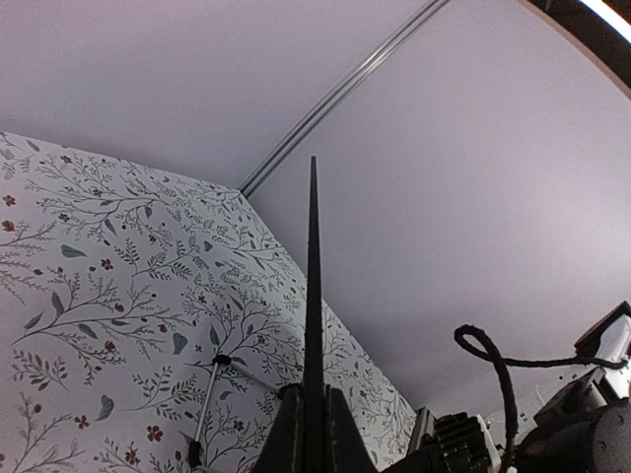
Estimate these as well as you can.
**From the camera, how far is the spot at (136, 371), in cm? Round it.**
The spot at (136, 371) sits about 27 cm away.

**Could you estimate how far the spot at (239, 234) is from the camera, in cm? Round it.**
67 cm or so.

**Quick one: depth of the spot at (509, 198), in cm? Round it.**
66 cm or so.

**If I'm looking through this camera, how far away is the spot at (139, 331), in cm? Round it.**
Estimated at 31 cm.

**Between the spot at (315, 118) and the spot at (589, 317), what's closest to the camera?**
The spot at (589, 317) is closer to the camera.

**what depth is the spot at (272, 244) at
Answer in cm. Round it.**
Looks like 77 cm.

